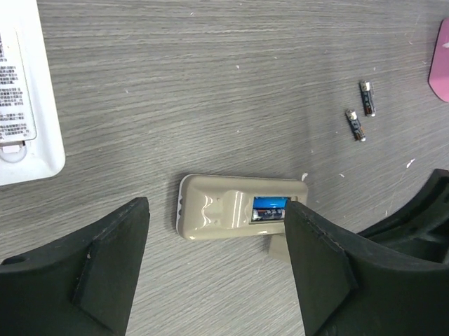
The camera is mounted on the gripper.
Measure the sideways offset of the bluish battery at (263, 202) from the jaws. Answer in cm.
It's 3.9 centimetres right.
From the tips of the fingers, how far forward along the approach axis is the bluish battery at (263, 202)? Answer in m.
0.060 metres.
